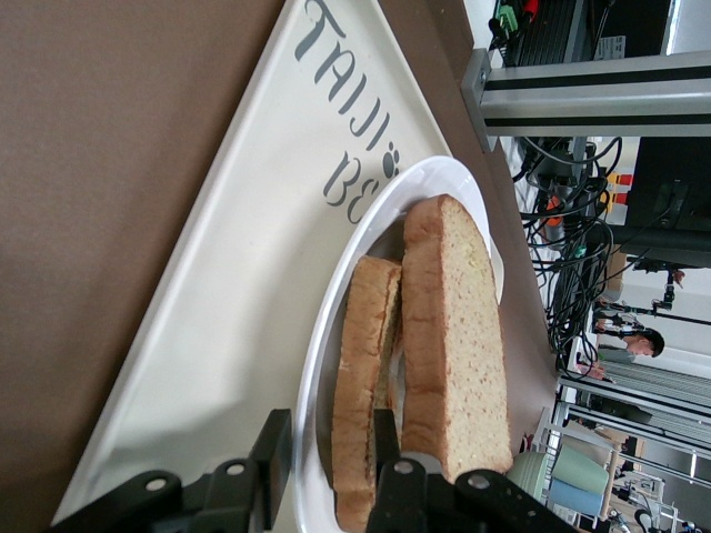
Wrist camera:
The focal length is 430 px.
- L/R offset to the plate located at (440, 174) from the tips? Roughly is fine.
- 5 centimetres right.
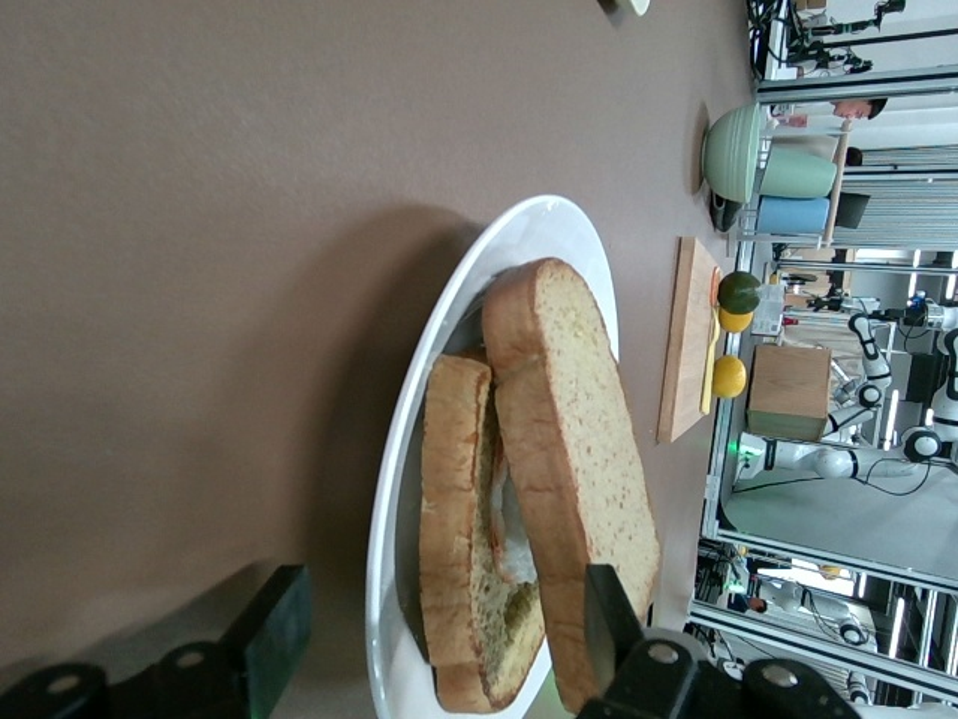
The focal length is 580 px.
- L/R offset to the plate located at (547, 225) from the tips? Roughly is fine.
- 3 centimetres right.
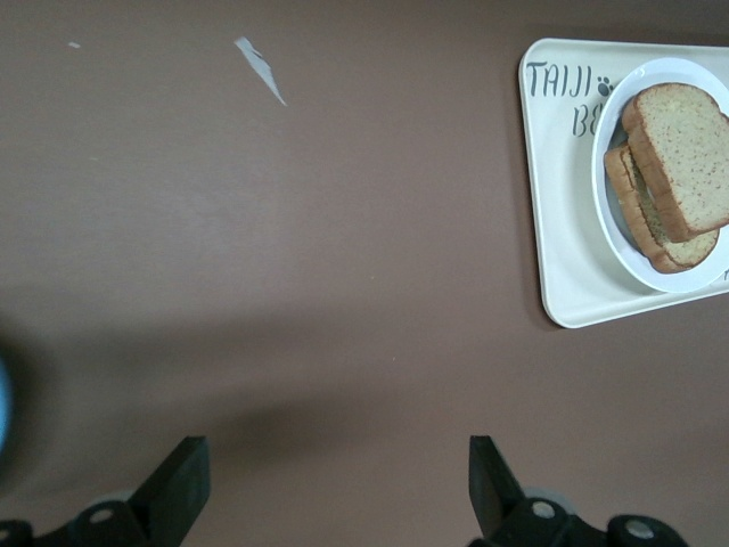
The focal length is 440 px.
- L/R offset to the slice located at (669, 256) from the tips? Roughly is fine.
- 29 centimetres right.
